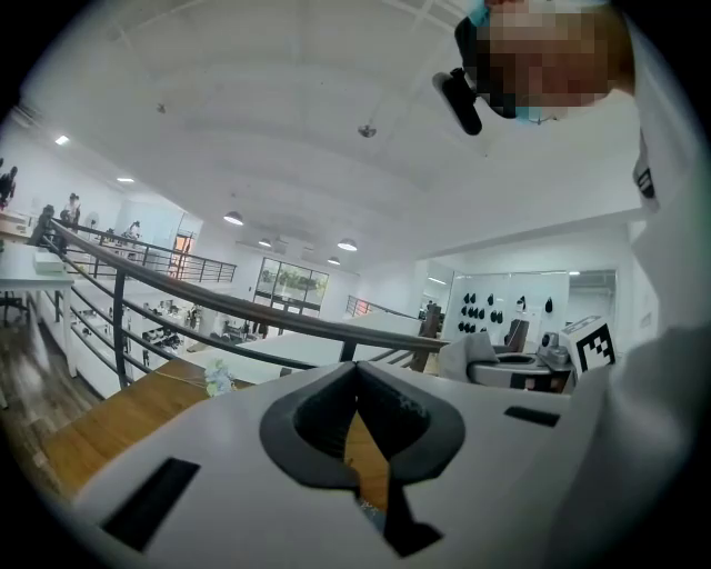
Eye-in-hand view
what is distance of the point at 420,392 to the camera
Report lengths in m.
0.06
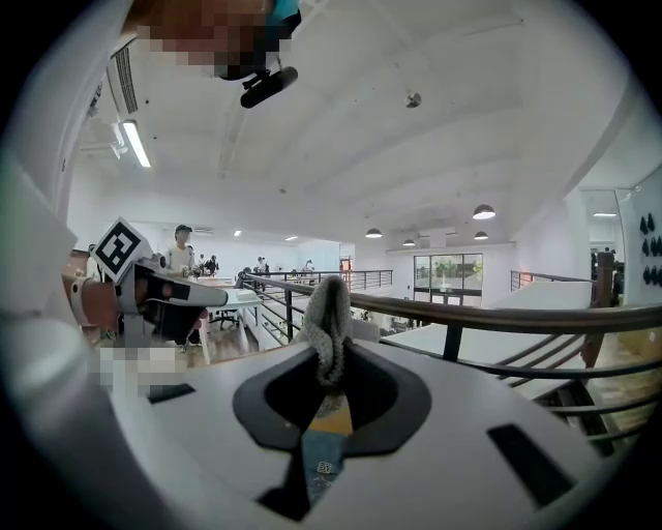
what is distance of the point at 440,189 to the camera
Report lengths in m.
3.46
